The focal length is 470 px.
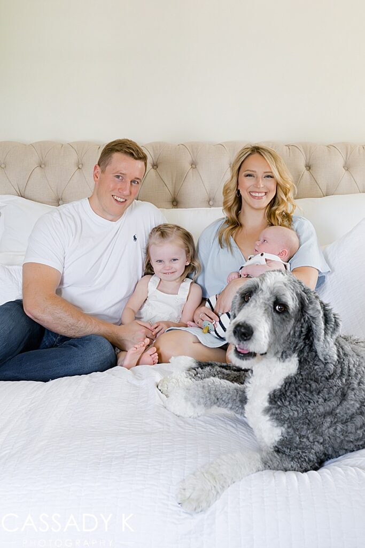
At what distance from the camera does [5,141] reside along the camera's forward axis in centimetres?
275

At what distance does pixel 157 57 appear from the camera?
9.11 ft

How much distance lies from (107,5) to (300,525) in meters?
2.84

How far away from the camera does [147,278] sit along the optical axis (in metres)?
2.14

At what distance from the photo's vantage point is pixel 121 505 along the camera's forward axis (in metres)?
1.00

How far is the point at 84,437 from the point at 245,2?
8.46ft

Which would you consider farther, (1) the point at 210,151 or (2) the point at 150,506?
(1) the point at 210,151

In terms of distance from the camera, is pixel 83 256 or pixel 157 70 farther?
pixel 157 70

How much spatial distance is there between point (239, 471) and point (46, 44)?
8.89 feet

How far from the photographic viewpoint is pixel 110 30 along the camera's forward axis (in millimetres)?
2771

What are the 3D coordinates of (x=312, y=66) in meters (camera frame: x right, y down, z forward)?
(0.77, -1.23, 2.75)

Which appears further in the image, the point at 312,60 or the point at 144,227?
the point at 312,60

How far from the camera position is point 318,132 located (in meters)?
2.80

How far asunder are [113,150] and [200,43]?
1.10 meters

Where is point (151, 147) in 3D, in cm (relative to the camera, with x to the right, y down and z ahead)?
(-18, -72, 265)

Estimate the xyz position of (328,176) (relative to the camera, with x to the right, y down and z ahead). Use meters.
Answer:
(0.81, -0.54, 2.59)

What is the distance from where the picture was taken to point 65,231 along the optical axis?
6.70ft

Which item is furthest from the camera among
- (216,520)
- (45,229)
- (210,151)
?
(210,151)

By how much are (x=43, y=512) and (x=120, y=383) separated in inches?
20.1

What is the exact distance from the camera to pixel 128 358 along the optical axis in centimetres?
177

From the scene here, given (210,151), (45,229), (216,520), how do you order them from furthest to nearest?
(210,151)
(45,229)
(216,520)

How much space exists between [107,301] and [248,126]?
56.3 inches

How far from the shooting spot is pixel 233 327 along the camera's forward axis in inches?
42.3
